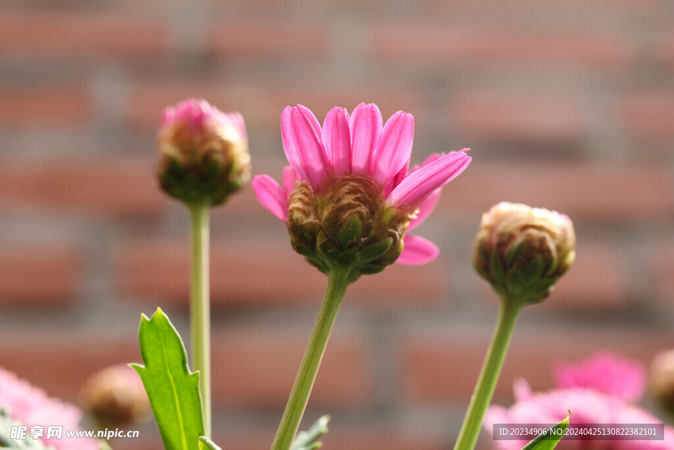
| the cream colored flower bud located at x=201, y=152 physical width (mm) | 12 |
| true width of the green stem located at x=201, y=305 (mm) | 3 |
